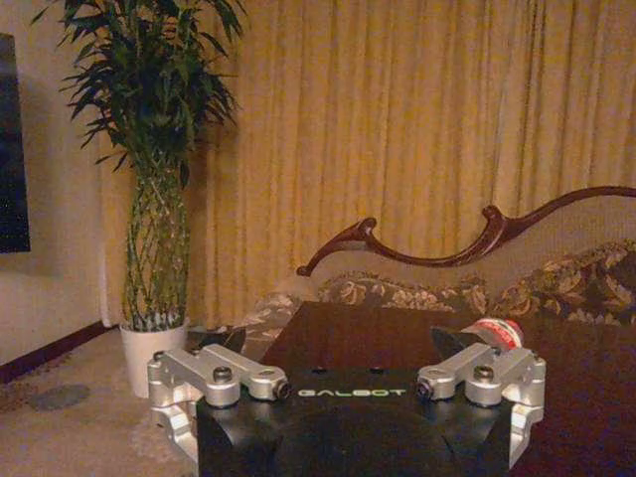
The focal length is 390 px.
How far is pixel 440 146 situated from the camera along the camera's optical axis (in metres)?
2.293

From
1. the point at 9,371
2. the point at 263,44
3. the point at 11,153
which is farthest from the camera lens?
the point at 263,44

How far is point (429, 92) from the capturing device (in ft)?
7.408

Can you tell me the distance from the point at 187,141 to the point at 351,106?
3.367ft

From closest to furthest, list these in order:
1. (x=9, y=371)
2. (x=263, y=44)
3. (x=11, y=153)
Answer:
(x=11, y=153) → (x=9, y=371) → (x=263, y=44)

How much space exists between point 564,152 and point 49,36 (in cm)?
295.9

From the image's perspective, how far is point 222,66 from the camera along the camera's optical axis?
2.397 metres

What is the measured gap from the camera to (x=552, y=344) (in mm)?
575

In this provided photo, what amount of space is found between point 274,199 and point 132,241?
2.973 feet

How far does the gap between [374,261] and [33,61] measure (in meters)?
2.081

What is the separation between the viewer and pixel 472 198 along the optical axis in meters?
2.276

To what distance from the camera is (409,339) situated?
588mm

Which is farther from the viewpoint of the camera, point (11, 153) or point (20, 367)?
point (20, 367)

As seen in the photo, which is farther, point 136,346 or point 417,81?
point 417,81

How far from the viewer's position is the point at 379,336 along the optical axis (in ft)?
1.964

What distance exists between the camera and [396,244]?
2397 mm

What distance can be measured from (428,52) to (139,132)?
163.1 cm

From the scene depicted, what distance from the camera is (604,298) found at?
1485mm

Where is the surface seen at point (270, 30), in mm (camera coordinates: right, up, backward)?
(-294, 1284, -2334)

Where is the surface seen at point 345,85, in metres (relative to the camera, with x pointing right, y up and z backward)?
(0.152, 0.938, -2.314)

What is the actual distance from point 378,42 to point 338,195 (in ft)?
3.004

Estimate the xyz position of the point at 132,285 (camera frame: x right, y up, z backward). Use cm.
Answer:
(-91.6, -20.5, -190.6)

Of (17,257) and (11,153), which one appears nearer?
(11,153)
